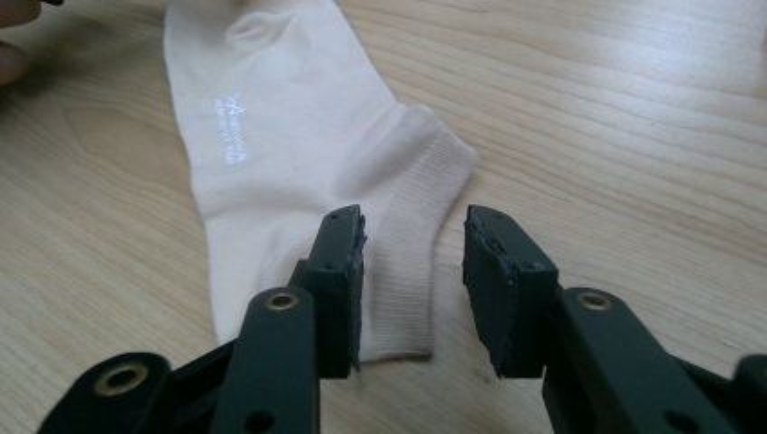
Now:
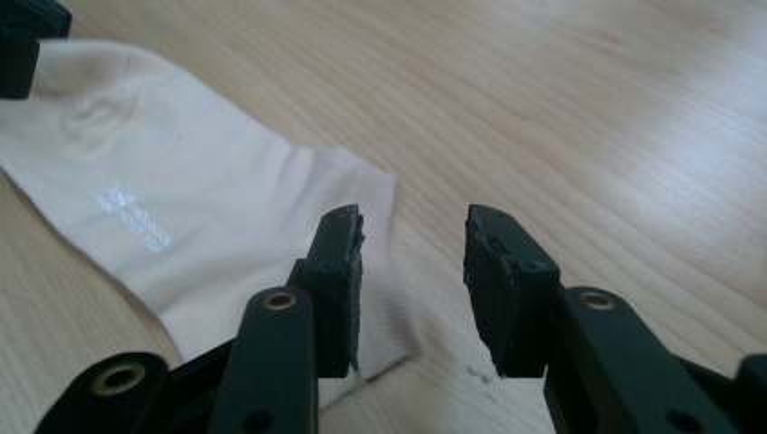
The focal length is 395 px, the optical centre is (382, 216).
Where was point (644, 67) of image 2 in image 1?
out of view
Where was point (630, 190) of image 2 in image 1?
[608, 40]
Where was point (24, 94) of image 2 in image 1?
moved
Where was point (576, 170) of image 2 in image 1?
[549, 40]
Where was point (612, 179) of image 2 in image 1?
[587, 37]
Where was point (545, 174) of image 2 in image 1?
[520, 53]
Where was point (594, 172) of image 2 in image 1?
[567, 36]
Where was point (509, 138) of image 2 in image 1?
[473, 33]
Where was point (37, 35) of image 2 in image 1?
moved
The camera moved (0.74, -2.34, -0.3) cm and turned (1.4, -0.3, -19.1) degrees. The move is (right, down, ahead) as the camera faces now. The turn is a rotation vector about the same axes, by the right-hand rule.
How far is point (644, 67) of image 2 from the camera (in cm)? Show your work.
In image 1: out of view, so can't triangulate
Depth by eye ≈ 21.2 cm
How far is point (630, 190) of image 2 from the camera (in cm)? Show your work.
In image 1: (608, 40)
Lens distortion: small
Corrected for the turn = (608, 40) rotated by (-1.4, 0.3, 19.1) degrees = (652, 134)
Parallax in y = 134 - 190 = -56 px
Pixels from centre = 134 - 216 = -82 px
Depth = (focal length × move down - pixels from centre × move ahead) / parallax = (395 × (-2.34) - (-82) × (-0.3)) / (-56) = (-924.3 - 24.6) / (-56) = -948.9 / (-56) = 16.9 cm
